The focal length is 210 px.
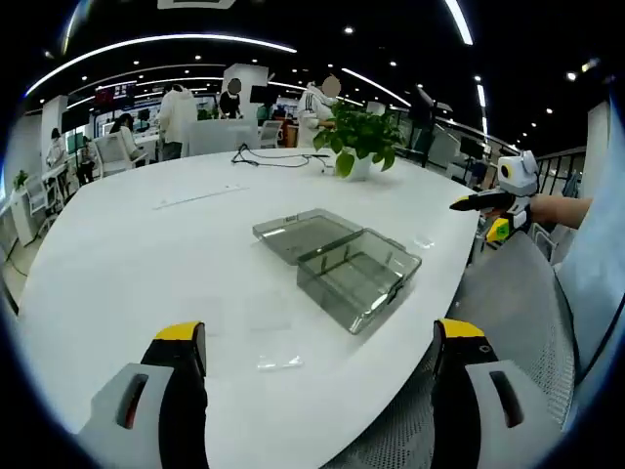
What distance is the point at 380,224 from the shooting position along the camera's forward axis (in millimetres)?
489

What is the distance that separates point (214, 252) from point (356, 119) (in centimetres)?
66.5

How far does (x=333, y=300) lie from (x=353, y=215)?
31.5 centimetres

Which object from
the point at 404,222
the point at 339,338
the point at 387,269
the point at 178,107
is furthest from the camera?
the point at 178,107

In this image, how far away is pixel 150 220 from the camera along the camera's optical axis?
353 millimetres

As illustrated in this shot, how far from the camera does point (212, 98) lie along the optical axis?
4.304 m

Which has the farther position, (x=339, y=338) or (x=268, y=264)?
(x=268, y=264)

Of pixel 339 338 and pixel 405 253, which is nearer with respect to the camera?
pixel 339 338

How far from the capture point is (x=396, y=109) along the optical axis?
4663 millimetres

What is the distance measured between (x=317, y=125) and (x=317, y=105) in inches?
6.89

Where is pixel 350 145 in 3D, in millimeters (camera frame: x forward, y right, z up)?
(690, 118, 318)

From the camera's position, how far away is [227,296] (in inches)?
9.50

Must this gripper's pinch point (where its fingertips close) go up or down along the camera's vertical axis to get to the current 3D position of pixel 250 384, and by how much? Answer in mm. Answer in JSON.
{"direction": "down", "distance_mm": 87}

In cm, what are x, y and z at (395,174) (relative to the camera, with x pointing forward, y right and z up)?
(108.1, 44.6, 33.5)

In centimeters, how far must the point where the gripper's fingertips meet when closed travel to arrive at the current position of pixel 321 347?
11.1

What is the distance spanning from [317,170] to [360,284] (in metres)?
0.645

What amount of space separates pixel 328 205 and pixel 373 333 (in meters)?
0.370

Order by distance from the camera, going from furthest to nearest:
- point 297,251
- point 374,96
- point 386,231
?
point 374,96 → point 386,231 → point 297,251

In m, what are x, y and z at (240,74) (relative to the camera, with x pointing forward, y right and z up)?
(3.964, -2.024, 4.181)

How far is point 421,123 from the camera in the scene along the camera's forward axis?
165.7 centimetres

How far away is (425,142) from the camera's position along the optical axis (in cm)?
170.5

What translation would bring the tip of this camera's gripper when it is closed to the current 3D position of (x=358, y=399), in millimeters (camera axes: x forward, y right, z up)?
(36, 37, -105)

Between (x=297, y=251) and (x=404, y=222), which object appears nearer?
(x=297, y=251)

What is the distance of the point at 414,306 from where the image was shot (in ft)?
0.890

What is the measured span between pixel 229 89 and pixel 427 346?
4299 mm

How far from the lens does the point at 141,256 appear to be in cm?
25.9

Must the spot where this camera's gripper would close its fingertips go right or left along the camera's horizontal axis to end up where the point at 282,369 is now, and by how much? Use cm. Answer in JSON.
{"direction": "left", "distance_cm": 3.9}
